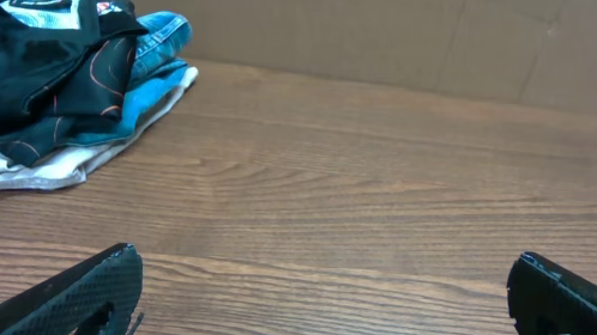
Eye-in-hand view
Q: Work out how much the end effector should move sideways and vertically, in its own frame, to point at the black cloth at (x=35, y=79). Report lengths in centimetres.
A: left 23.8 centimetres, down 2.9 centimetres
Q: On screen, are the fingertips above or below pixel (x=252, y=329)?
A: above
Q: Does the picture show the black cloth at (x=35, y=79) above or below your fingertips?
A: above
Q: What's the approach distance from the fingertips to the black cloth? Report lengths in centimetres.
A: 22.7 centimetres
